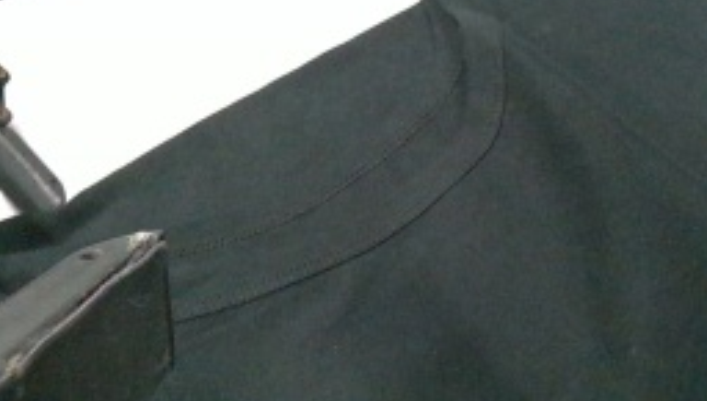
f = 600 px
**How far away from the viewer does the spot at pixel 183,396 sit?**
19.9 centimetres

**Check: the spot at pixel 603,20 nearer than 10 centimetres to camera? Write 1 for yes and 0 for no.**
0

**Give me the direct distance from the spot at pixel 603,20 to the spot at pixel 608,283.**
12.9 centimetres

